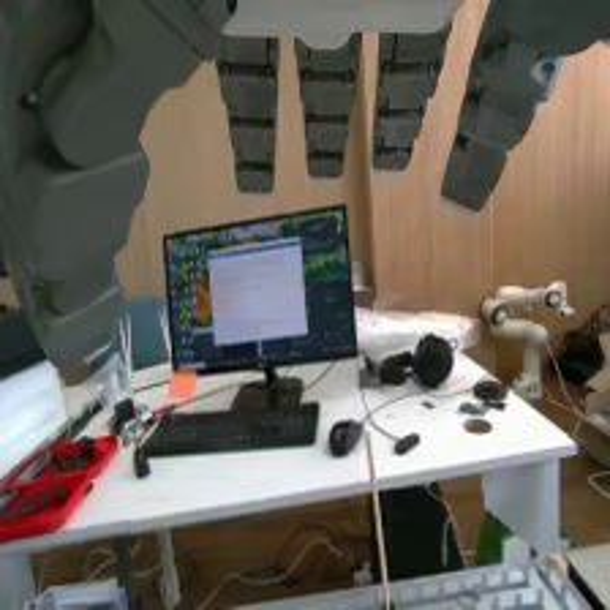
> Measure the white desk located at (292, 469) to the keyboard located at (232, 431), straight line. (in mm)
It comes to 216 millimetres.
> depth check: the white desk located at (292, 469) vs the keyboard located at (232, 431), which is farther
It's the keyboard.
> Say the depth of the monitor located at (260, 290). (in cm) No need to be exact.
Maybe 108 centimetres.
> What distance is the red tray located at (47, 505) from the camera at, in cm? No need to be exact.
Close to 77 centimetres.
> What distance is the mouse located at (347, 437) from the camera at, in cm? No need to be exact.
Estimated at 82 centimetres.
